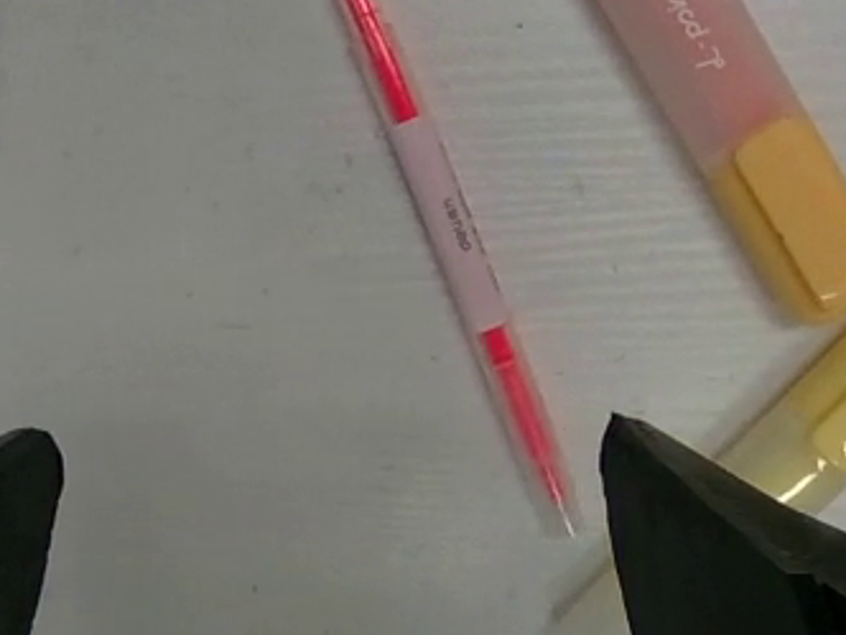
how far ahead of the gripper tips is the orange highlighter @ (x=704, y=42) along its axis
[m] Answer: Approx. 0.091 meters
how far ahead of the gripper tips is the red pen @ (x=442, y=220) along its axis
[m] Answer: Approx. 0.077 meters
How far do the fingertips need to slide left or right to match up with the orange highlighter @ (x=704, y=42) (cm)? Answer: Right 7.4 centimeters
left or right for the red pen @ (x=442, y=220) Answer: Right
